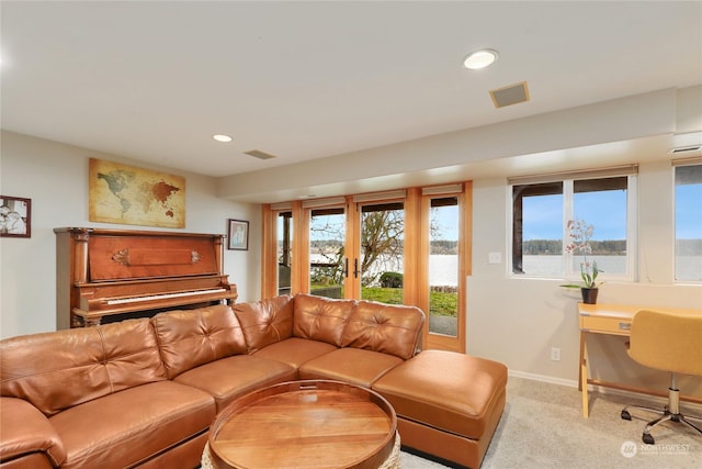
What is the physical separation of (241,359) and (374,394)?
4.05 ft

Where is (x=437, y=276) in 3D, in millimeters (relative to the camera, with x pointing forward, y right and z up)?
(4062, 1069, -518)

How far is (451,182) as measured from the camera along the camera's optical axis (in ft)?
12.6

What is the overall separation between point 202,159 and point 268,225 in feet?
5.93

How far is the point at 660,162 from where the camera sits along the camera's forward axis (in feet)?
9.31

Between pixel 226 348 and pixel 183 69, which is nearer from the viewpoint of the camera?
pixel 183 69

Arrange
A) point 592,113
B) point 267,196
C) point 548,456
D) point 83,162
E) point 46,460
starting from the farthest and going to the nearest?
point 267,196
point 83,162
point 592,113
point 548,456
point 46,460

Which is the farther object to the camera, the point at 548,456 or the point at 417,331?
the point at 417,331

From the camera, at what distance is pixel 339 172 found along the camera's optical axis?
152 inches

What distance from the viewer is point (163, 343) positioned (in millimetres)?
2297

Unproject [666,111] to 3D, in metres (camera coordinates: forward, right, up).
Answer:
(2.21, 2.14, 0.83)

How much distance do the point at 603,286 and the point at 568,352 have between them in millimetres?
704

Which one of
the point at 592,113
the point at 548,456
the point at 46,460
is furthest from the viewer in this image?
the point at 592,113

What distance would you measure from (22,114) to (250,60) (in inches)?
89.1

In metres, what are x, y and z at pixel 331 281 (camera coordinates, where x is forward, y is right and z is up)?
(5.02, -0.29, -0.72)

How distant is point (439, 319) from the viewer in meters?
4.04

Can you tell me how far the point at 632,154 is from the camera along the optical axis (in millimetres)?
2650

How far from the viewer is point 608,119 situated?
94.4 inches

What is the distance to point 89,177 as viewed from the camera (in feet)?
12.0

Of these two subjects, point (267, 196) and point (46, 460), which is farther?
point (267, 196)

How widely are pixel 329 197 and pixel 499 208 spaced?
7.88ft

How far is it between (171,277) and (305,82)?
281 cm

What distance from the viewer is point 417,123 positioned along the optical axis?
9.48 feet
